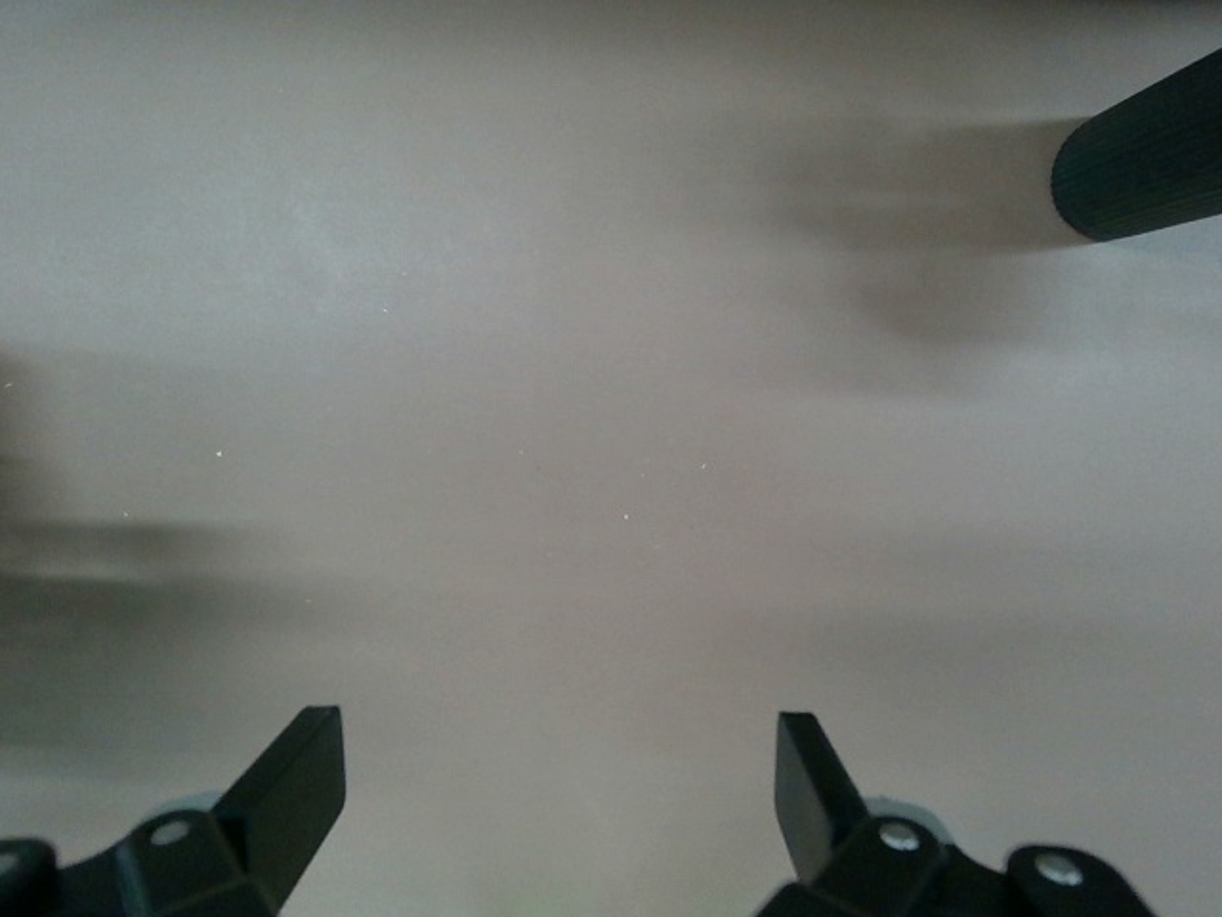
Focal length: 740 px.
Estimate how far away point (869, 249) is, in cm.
58.3
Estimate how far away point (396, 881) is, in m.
0.684
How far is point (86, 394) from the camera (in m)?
0.624
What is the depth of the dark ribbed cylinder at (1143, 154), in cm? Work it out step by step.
Actual span ≈ 8.4 cm
Edge pixels: (1130, 98), (1162, 228)
Span in the image = √((1162 - 1130)² + (228 - 98)²) = 134 px
Distance = focal length × actual span / span in the image = 740 × 8.4 / 134 = 46.4 cm
